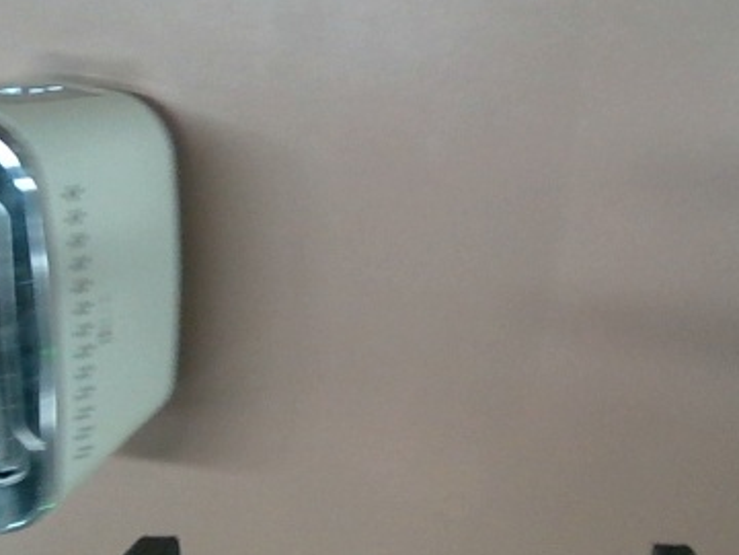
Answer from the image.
Let me know the depth of the toaster @ (111, 278). Answer in millimetres. Number only.
Answer:
503
How far is the point at (586, 126) from where the picture was taken, in millimetres? Number only.
Answer:
529
The point at (553, 514) is less than 900 mm from camera, true? Yes or no?
Answer:
yes
